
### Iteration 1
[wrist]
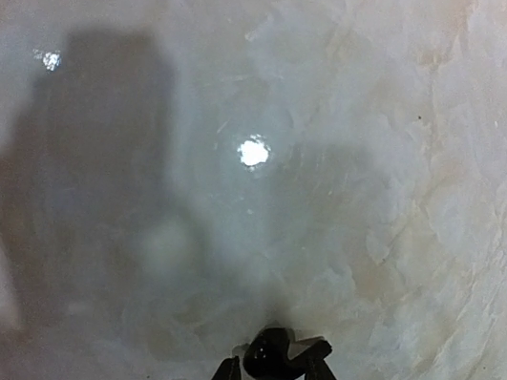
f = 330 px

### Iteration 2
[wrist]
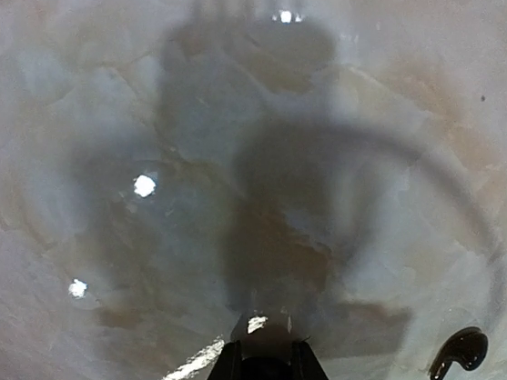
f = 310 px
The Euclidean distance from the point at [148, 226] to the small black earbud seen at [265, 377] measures 58 millimetres.
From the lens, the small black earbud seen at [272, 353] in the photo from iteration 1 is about 93 millimetres away.
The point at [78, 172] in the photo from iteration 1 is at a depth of 80 millimetres.
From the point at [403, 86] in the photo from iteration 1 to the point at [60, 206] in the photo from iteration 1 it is 110 millimetres.
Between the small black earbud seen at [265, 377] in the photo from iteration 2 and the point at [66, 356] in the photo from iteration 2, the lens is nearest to the small black earbud seen at [265, 377] in the photo from iteration 2.
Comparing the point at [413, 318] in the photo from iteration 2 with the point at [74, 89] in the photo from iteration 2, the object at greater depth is the point at [413, 318] in the photo from iteration 2.
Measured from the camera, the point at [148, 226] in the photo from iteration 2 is 76 millimetres away.
